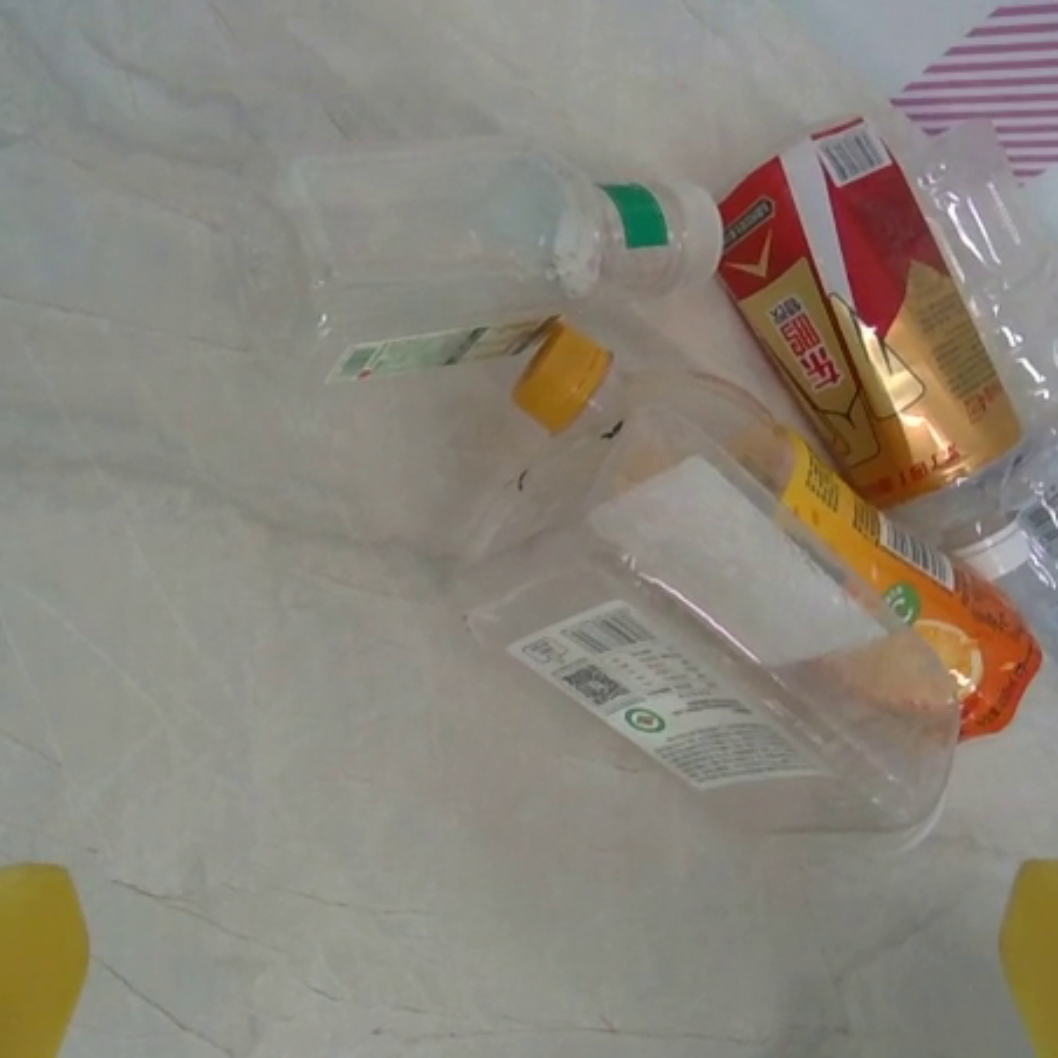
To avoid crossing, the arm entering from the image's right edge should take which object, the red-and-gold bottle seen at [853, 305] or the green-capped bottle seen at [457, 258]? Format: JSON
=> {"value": "the red-and-gold bottle"}
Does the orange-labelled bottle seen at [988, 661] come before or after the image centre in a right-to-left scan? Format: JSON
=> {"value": "before"}
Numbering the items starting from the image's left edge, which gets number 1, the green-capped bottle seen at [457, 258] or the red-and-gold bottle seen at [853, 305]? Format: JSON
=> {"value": "the green-capped bottle"}
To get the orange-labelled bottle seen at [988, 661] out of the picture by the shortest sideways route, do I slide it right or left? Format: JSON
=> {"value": "right"}
